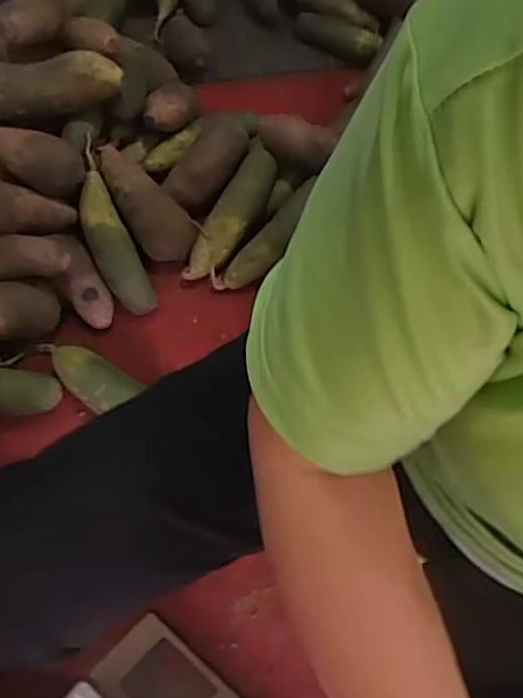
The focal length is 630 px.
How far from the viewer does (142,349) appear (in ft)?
2.884

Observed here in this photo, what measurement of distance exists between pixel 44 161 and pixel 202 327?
306 millimetres

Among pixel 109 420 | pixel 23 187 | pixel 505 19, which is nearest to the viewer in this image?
pixel 505 19

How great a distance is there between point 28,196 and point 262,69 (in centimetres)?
48.3

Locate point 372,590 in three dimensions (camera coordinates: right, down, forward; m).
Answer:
(0.052, 0.111, 0.303)

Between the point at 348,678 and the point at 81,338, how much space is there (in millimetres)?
661

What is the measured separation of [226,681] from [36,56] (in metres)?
0.823

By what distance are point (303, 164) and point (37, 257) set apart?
38.6 centimetres

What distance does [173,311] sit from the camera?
0.887 meters

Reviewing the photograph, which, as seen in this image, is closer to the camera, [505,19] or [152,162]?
[505,19]

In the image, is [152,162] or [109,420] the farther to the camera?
[152,162]

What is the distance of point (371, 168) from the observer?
21.2 centimetres

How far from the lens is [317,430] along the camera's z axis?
10.89 inches

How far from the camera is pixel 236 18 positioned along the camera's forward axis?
3.649 ft

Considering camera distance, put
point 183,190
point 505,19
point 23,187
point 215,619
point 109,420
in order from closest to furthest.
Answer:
point 505,19 → point 109,420 → point 215,619 → point 23,187 → point 183,190

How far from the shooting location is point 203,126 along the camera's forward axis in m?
0.906

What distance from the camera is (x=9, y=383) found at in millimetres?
806

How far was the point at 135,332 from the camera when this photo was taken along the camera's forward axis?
2.883 ft

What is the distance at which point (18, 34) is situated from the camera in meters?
0.820

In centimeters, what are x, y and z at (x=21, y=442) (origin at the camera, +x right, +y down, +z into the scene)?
(-29.5, 11.1, 79.8)

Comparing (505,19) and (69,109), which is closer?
(505,19)

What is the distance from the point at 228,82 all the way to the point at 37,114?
0.343 metres

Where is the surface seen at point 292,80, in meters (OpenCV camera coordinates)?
(0.055, -0.476, 1.060)
